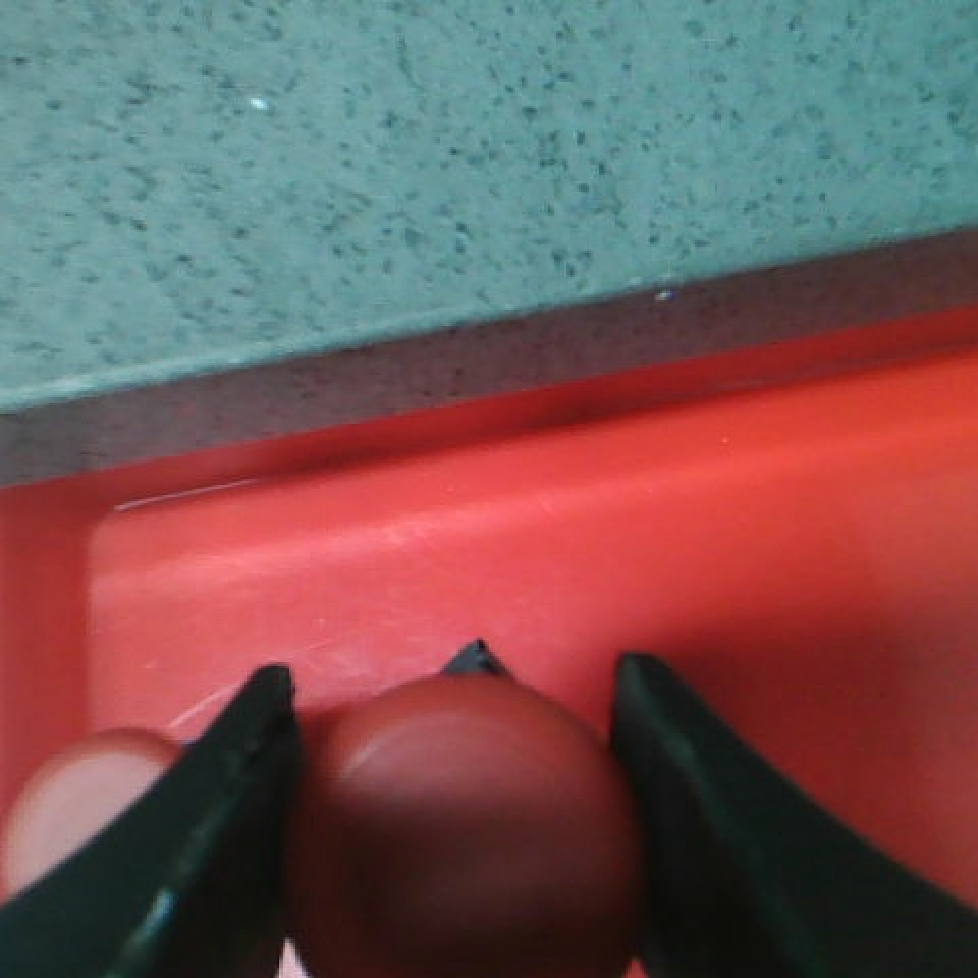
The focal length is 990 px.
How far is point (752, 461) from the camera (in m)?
0.25
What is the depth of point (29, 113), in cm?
19.9
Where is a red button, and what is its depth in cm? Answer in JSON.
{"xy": [467, 826], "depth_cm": 9.3}
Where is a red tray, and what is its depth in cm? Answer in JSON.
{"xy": [783, 553], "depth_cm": 24.5}
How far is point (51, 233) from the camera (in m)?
0.19
